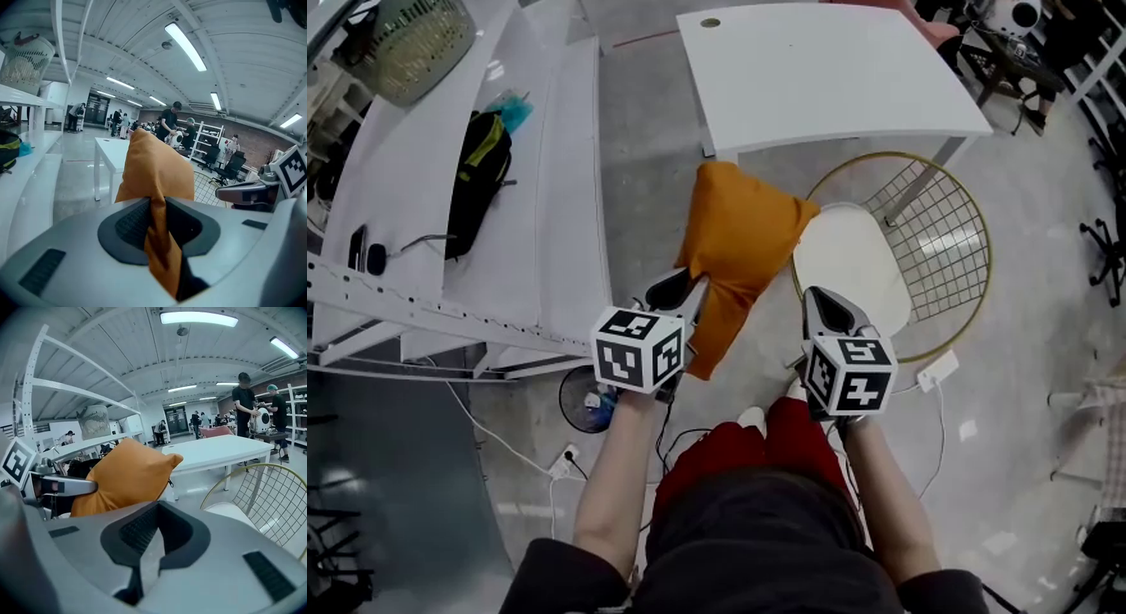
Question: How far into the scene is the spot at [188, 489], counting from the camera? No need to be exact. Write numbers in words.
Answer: one thousand three hundred fourteen millimetres

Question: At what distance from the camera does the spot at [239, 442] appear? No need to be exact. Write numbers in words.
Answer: five hundred twenty-one millimetres

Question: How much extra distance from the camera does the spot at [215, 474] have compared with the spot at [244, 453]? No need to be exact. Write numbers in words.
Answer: one thousand sixty-five millimetres

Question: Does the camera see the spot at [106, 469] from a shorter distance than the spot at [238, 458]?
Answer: yes

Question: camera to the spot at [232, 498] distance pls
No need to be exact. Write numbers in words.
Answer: eight hundred thirty-nine millimetres

